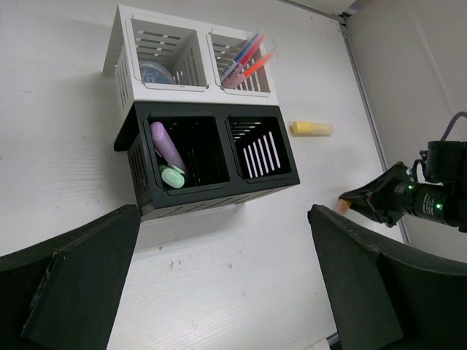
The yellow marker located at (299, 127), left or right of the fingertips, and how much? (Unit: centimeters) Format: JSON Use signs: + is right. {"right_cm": 13.0}
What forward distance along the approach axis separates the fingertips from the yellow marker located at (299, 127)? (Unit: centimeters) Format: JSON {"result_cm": 34.0}
